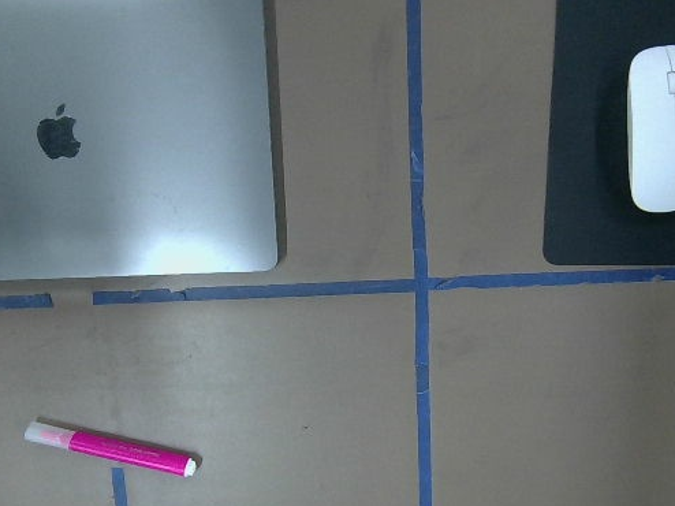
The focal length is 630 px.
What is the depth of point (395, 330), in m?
0.48
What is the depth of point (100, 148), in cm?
45.5
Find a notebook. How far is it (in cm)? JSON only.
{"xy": [92, 137], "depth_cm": 45.3}
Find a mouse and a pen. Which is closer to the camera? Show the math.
Mouse: pixel (671, 127), depth ~ 43.5 cm
Pen: pixel (112, 446), depth ~ 49.7 cm
Compare the depths: 43.5 < 49.7
Closer to the camera: mouse
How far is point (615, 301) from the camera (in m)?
0.48
